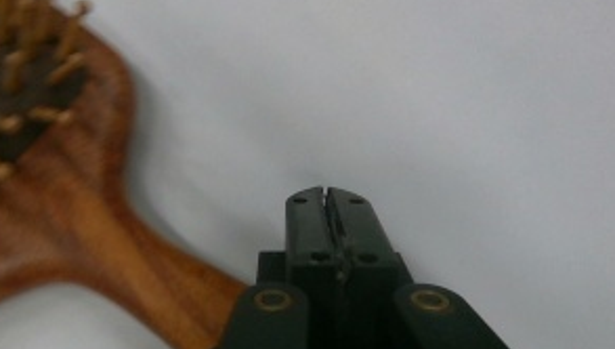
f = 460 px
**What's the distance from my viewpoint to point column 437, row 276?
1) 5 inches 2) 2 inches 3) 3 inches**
1

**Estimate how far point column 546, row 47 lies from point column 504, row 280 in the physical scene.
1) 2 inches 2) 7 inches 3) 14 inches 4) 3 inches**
4

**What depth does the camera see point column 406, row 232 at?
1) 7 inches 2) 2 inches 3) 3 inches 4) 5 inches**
4

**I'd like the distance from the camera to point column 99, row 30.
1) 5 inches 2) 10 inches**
1

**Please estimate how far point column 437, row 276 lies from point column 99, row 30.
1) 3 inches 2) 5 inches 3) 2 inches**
2

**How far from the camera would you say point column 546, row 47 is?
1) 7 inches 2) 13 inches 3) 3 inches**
1

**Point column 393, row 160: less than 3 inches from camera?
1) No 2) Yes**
1

